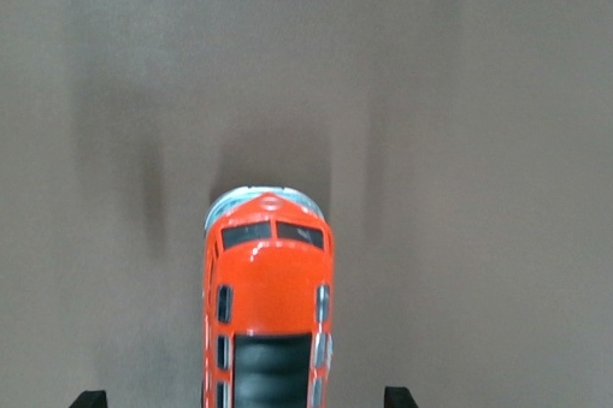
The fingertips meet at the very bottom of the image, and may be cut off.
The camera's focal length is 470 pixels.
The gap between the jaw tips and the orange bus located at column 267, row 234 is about 60 millimetres.
